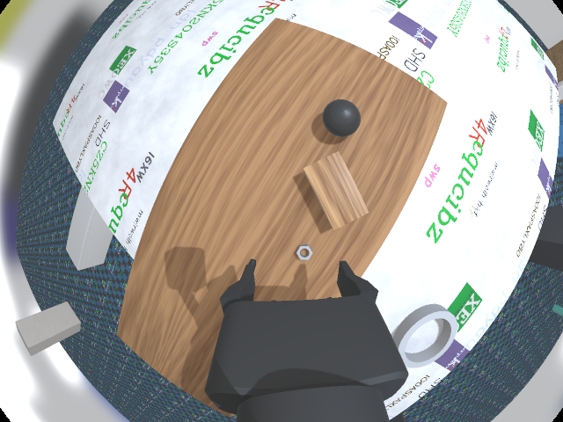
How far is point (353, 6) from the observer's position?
0.729ft

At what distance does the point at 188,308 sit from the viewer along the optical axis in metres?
0.27

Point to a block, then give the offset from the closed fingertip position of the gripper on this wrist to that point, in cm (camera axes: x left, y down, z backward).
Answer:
(335,191), offset (-4.3, -7.4, -4.0)

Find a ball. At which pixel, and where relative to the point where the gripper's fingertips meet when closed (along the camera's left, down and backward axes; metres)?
(341, 118), offset (-0.048, -0.147, -0.023)

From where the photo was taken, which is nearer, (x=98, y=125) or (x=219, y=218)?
(x=219, y=218)

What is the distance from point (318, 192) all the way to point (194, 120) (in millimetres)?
194

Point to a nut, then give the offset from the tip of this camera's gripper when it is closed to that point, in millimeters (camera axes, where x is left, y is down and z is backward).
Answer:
[304, 247], offset (-14, -12, -65)

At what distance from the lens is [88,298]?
149.0 cm

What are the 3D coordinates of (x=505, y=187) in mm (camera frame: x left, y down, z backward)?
(-351, -37, -201)

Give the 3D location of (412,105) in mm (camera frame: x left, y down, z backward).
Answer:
(-171, -138, -220)

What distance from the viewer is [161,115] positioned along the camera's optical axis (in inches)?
10.57

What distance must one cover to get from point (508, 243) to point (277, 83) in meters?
0.43

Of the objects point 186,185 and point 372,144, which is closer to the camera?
point 372,144

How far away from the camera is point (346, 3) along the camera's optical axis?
22.3cm

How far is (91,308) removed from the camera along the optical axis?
149.3 centimetres

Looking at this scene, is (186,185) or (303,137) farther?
(186,185)

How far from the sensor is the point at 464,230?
21.7 cm

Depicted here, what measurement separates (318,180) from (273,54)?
196 millimetres

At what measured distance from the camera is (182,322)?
27.3cm

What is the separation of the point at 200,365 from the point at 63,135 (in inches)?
24.32
